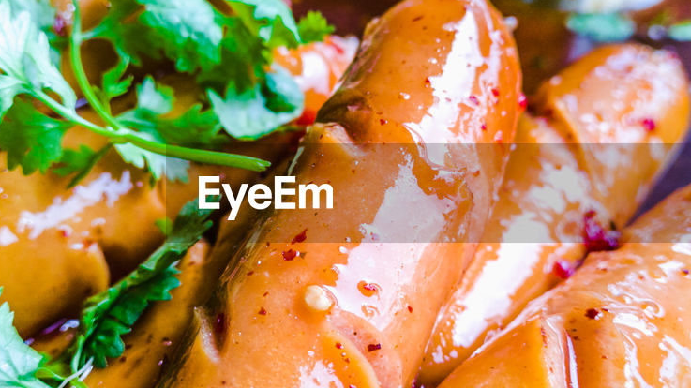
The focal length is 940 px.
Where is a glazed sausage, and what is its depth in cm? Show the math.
Position in the image: (564, 186)
Edges: (426, 385), (663, 52)
Size in pixels = sqrt((663 - 426)^2 + (385 - 52)^2) = 409 px
Real size: about 8.0 cm
Distance from the camera = focal length * real size / size in pixels = 940 * 8.0 / 409 = 18.4 cm
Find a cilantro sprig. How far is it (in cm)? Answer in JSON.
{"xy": [137, 26], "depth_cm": 16.7}
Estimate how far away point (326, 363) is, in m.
0.132
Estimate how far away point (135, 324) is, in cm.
15.6
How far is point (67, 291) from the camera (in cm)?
16.2
